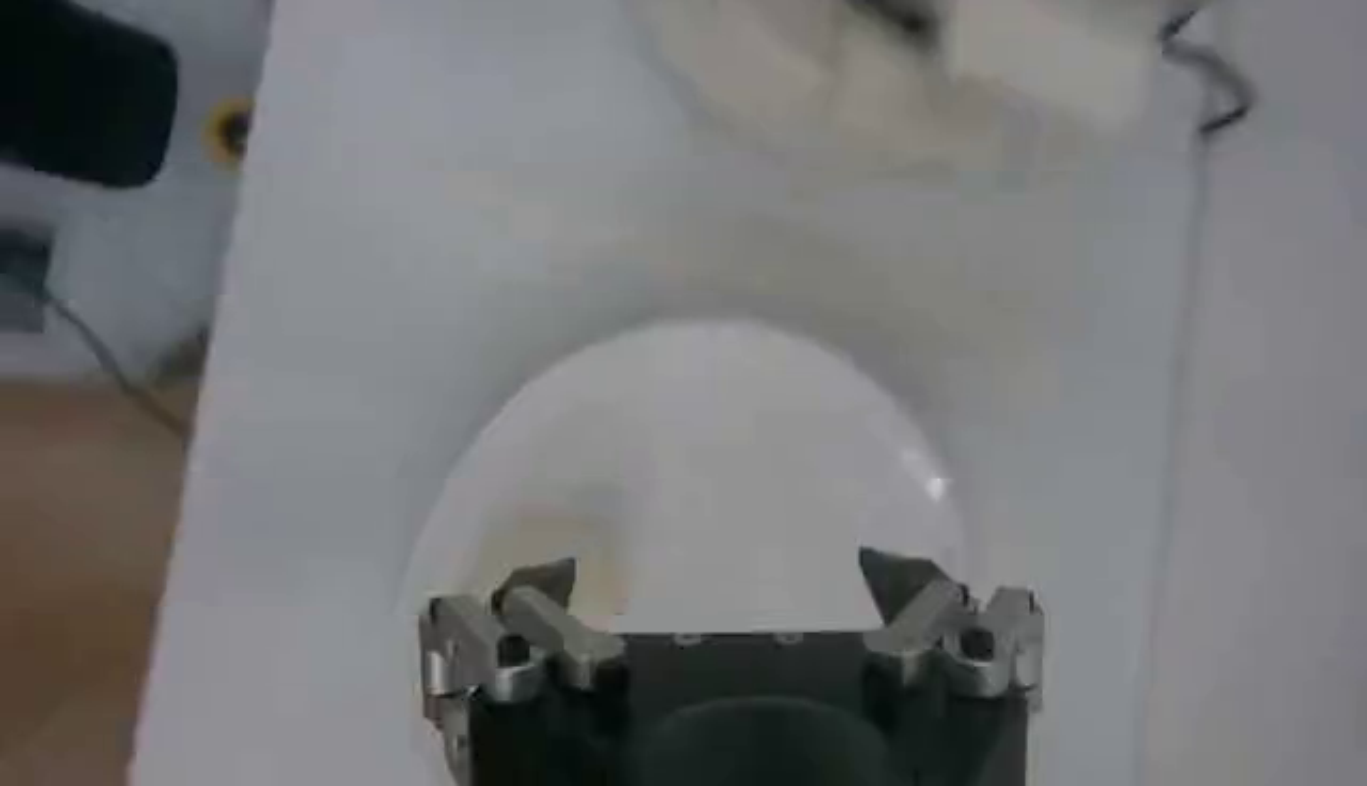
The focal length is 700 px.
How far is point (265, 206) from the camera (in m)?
0.332
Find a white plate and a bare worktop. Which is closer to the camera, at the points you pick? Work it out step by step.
White plate: pixel (684, 462), depth ≈ 37.9 cm
Bare worktop: pixel (323, 321), depth ≈ 33.7 cm
Compare the depths: 33.7 < 37.9
Closer to the camera: bare worktop
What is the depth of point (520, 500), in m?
0.349
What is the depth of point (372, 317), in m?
0.343
